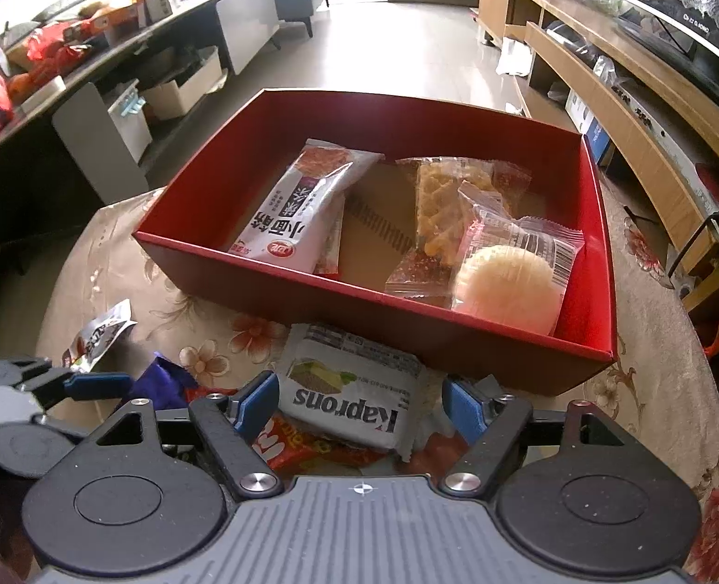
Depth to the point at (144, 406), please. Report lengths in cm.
About 7.7 cm

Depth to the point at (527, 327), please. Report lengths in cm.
About 15.5 cm

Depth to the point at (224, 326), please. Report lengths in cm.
About 22.0 cm

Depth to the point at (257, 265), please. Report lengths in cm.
About 15.9 cm

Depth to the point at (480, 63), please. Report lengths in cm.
About 104.5 cm

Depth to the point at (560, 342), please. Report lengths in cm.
About 12.6 cm

